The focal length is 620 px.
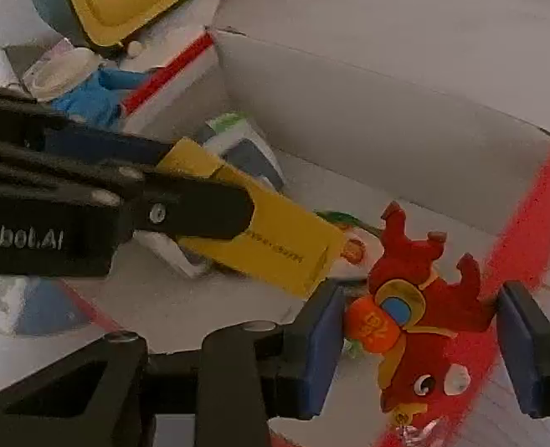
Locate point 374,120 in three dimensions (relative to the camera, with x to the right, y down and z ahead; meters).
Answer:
(0.065, -0.067, 0.403)

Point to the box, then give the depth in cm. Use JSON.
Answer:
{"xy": [385, 109], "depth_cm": 38.8}

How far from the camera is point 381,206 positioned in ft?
1.448

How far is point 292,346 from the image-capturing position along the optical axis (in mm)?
101

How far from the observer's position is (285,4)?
65.3 cm

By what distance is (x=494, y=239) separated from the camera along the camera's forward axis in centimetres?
39.7

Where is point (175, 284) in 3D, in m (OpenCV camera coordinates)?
(-0.068, 0.041, 0.423)

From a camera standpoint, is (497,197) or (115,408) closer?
(115,408)

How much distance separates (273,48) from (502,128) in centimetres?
17.1

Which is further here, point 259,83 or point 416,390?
point 259,83

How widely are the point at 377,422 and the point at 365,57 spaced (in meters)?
0.346

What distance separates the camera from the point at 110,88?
590 mm

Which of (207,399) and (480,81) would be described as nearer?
(207,399)

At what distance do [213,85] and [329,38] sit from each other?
172 millimetres

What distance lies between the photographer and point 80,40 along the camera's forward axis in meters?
0.636

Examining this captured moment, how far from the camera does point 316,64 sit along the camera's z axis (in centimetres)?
40.3

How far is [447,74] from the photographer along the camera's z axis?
1.699 feet

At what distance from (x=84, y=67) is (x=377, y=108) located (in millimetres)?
349
